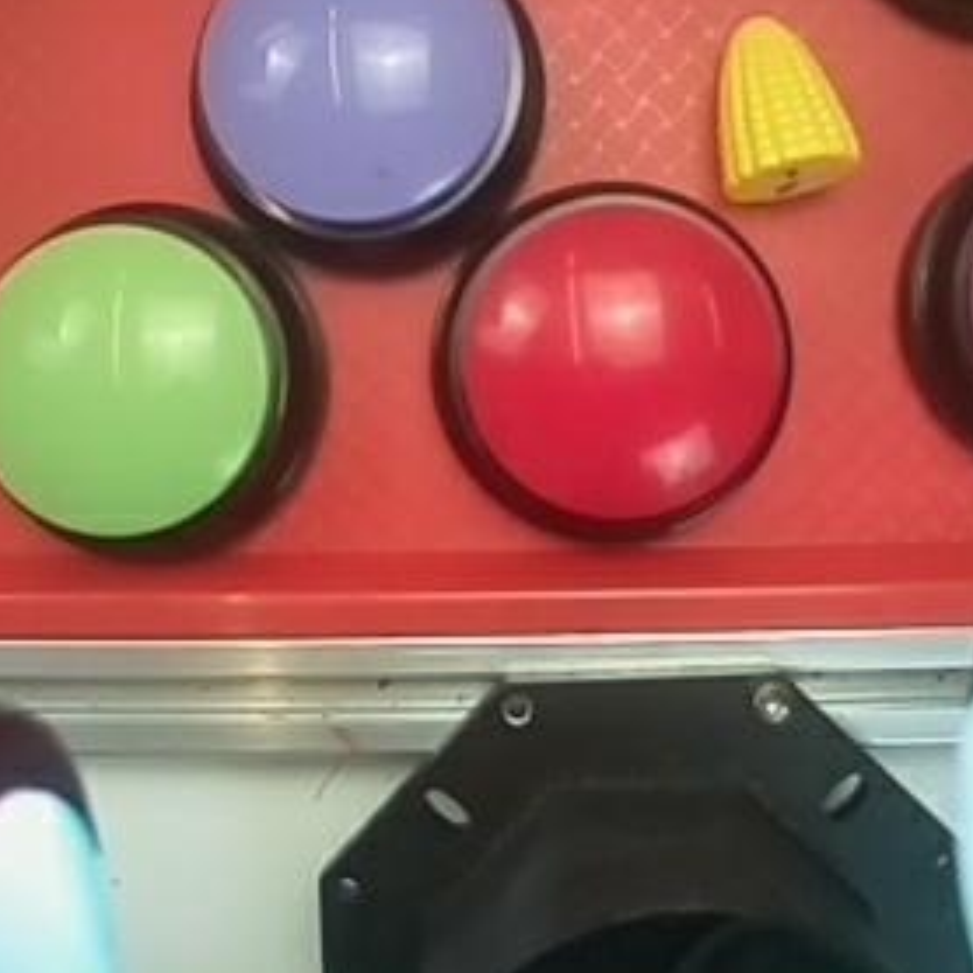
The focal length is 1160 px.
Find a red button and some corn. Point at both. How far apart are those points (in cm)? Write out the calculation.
Red button: at (610, 351), depth ~ 25.8 cm
Corn: at (785, 113), depth ~ 26.4 cm
Difference in the image plane ~ 6.8 cm
Depth difference = 26.4 - 25.8 = 0.6 cm
Distance = sqrt(difference in the image plane**2 + depth difference**2) = sqrt(6.8**2 + 0.6**2) = 6.8 cm
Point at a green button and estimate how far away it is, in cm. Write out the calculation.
Location: (120, 379)
Edges: (126, 222), (126, 540)
Apparent size = 540 - 222 = 318 px
Physical size ~ 7.3 cm
Distance = focal length * physical size / apparent size = 1160 * 7.3 / 318 = 26.6 cm
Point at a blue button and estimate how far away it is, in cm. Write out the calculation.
Location: (362, 78)
Edges: (197, 78), (523, 78)
Apparent size = 523 - 197 = 326 px
Physical size ~ 7.4 cm
Distance = focal length * physical size / apparent size = 1160 * 7.4 / 326 = 26.3 cm
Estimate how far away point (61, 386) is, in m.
0.257
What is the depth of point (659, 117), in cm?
29.1
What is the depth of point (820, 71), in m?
0.272
